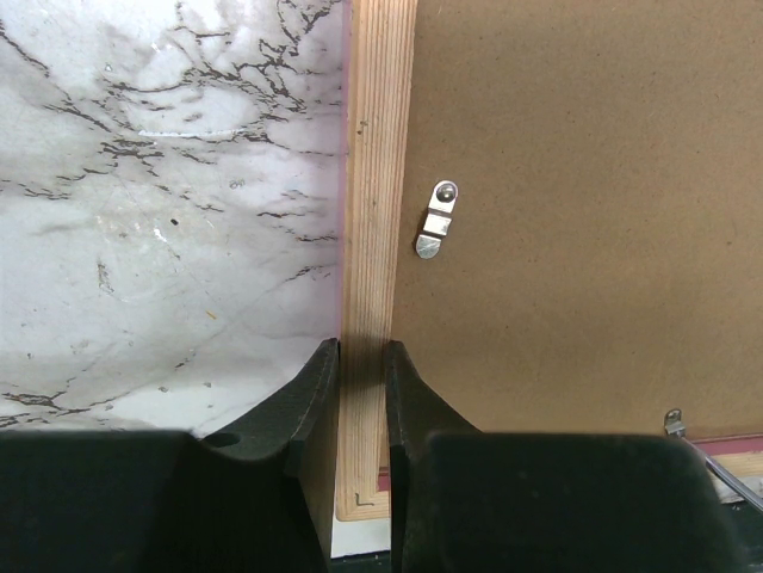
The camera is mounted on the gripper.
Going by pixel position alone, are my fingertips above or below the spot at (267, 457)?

above

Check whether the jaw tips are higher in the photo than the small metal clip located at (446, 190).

no

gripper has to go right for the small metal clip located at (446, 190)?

yes

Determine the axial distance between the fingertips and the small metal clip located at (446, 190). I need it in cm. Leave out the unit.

2.8

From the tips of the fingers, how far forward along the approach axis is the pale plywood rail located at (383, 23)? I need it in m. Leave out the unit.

0.033

